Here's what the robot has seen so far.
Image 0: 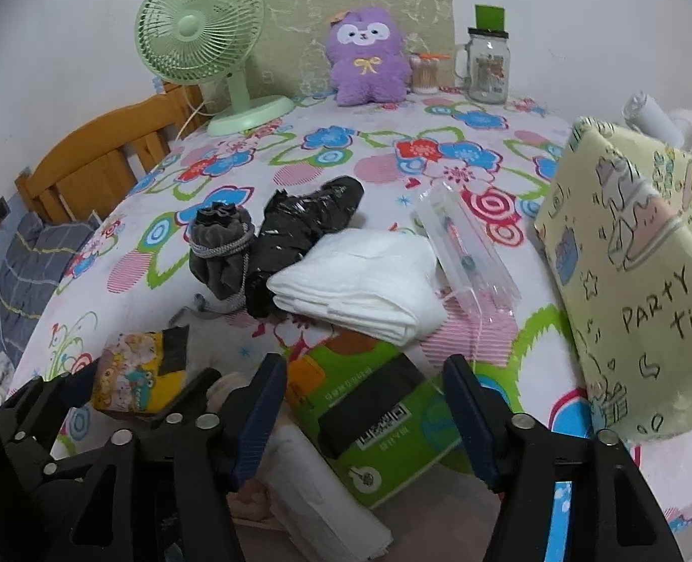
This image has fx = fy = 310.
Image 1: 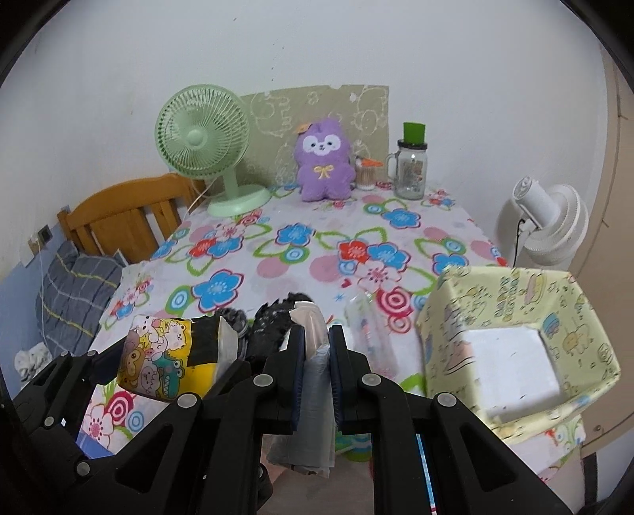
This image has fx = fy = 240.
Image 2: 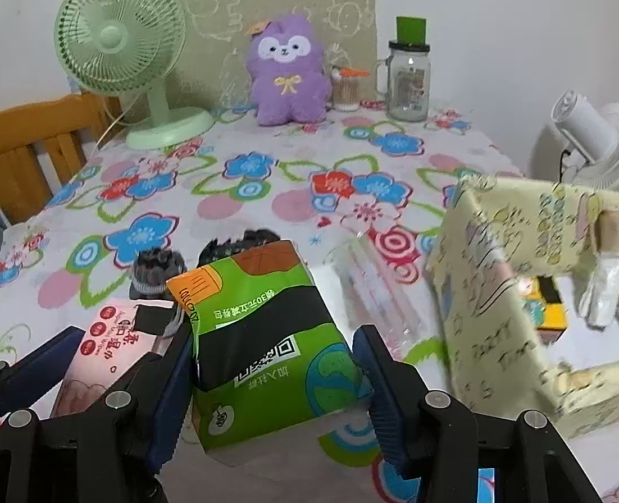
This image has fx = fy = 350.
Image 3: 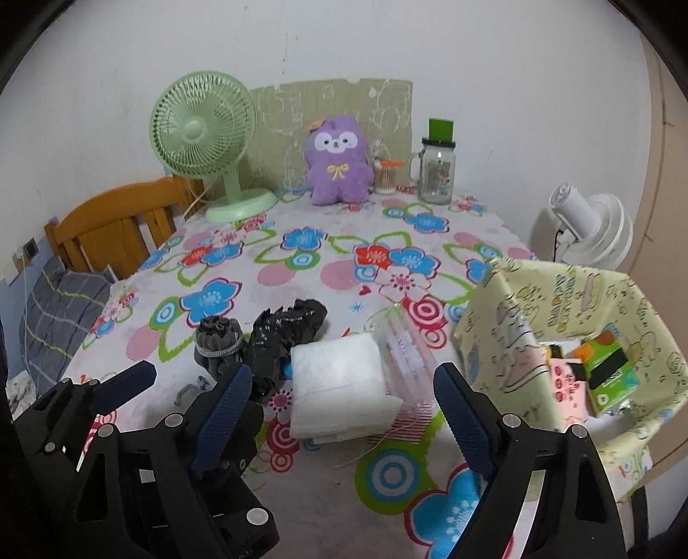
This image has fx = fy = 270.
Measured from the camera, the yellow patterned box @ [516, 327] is 0.123 meters away.
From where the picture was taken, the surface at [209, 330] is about 0.190 meters away.
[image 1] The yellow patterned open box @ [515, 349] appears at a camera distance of 0.206 meters.
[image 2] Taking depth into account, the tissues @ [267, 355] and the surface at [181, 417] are 0.032 meters apart.
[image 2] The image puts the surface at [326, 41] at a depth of 0.591 meters.
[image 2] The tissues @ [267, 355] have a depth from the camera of 0.100 meters.
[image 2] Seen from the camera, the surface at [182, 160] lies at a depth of 0.482 meters.
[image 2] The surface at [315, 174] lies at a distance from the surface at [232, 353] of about 0.343 meters.
